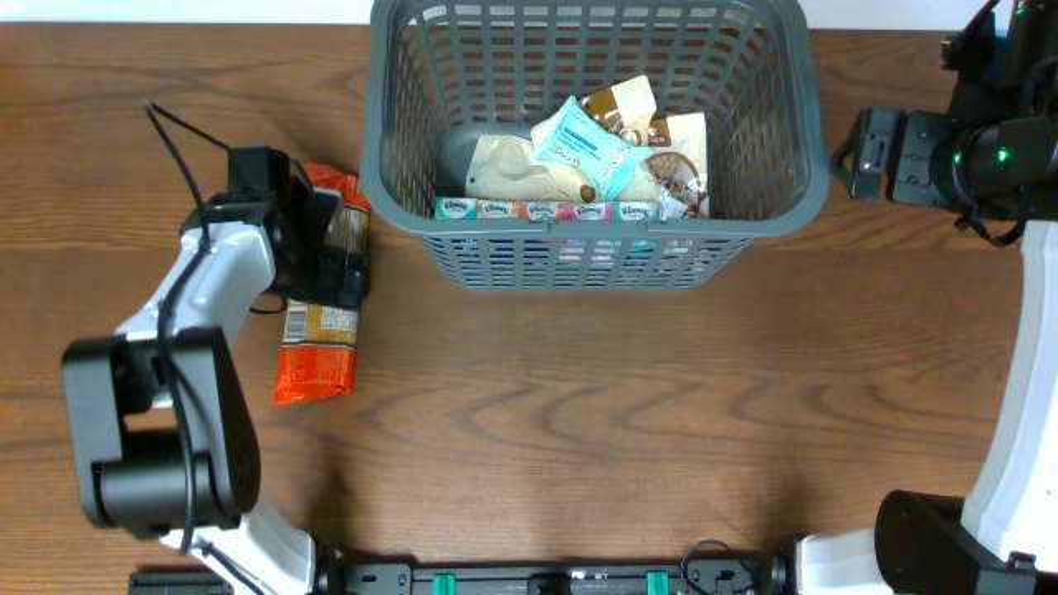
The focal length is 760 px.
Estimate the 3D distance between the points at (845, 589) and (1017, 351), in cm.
27.4
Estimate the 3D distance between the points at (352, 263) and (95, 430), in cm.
41.9
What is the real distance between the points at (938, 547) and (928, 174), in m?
0.258
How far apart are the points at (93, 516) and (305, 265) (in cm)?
36.1
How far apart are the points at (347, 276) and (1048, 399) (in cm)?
65.8
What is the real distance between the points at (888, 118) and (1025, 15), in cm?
12.7
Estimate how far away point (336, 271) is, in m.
0.821
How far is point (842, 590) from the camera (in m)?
0.604
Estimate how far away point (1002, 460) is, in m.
0.412
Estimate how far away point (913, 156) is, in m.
0.534
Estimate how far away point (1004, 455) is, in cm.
41.2
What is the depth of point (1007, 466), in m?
0.406
